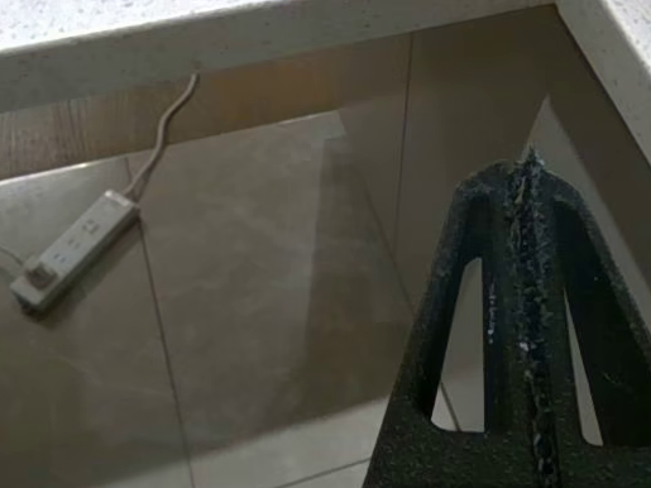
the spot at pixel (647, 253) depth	42.0cm
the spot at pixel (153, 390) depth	117.4cm
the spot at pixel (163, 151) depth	137.9cm
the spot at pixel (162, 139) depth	137.2cm
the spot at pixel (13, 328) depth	122.3cm
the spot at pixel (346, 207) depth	132.8cm
